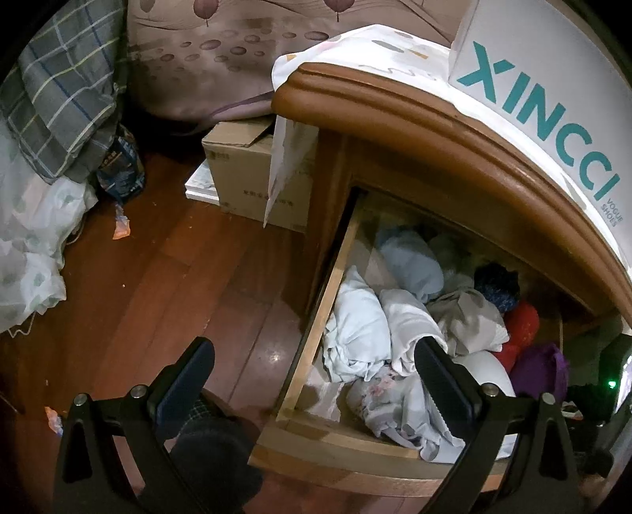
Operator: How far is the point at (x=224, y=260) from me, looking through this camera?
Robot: It's about 571 millimetres away.
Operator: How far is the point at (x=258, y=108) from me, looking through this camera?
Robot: It's about 446 millimetres away.
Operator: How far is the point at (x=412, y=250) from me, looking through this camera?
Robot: It's about 266 millimetres away.
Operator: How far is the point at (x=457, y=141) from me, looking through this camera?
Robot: It's about 95 millimetres away.
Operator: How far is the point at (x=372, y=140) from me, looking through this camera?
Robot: It's about 109 millimetres away.
